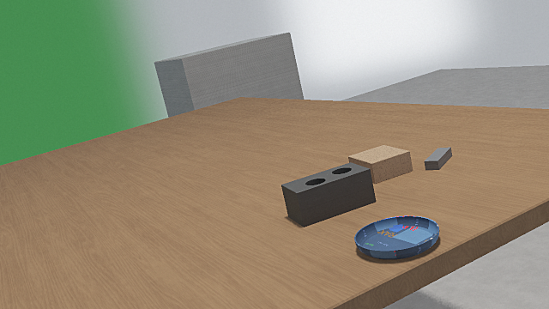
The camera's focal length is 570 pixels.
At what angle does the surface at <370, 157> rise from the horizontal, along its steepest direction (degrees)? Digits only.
1
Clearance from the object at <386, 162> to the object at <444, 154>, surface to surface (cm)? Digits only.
2
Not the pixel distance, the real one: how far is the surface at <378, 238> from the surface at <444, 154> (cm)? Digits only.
30
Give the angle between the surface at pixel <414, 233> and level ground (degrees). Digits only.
0
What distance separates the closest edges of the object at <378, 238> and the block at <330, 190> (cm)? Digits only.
10
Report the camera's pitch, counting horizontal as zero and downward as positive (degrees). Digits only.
13
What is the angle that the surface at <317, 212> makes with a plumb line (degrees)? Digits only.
0
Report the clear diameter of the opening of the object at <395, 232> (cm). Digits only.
10
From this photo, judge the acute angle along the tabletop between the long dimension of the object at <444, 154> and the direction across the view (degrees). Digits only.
57
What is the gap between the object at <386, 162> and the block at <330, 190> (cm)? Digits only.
4
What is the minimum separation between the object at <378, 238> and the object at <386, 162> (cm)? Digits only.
19
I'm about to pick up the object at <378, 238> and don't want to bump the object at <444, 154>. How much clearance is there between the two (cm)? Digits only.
22
